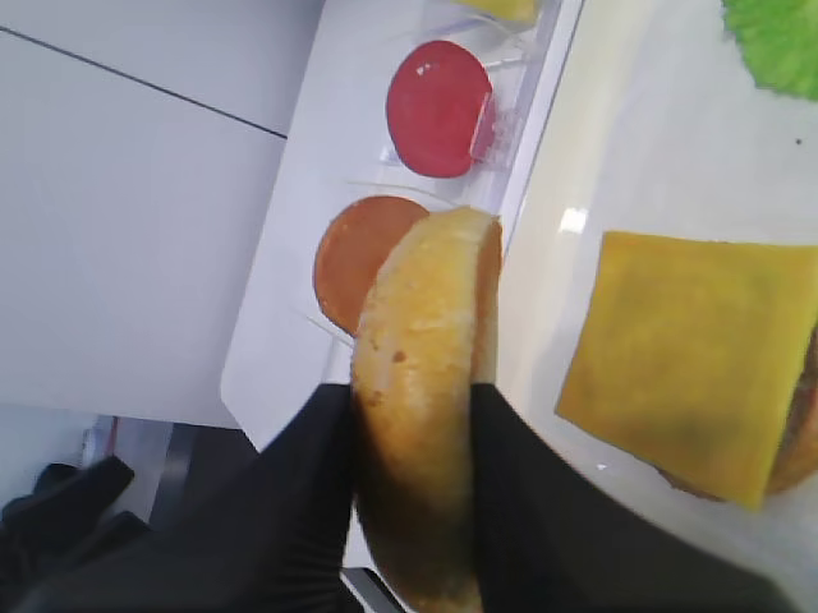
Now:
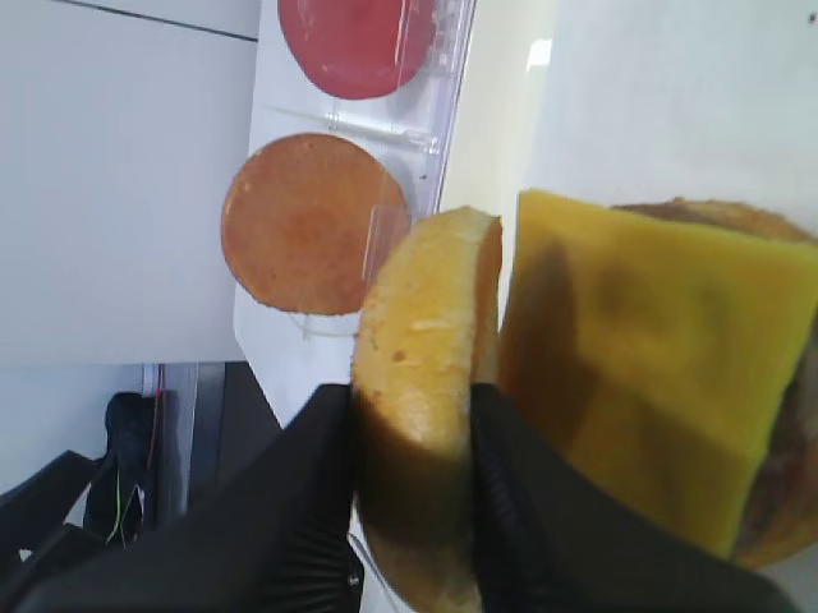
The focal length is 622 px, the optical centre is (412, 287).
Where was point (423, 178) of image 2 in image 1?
hidden
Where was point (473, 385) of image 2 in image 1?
on the gripper
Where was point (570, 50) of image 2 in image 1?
[619, 154]
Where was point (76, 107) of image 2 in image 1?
[115, 168]
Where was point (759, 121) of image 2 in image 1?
[764, 203]
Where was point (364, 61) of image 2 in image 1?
[442, 150]
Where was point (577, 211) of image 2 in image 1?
[649, 245]
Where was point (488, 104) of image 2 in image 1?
[550, 187]
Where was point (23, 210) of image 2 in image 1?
[45, 253]
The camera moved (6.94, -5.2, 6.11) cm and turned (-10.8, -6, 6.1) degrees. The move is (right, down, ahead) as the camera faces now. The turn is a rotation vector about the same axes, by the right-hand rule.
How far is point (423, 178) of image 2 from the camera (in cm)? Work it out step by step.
In image 1: hidden, so can't triangulate
Estimated depth ≈ 32.6 cm
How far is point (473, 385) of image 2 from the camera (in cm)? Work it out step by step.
In image 1: it moves with the camera, so can't triangulate
Estimated depth ≈ 11.6 cm
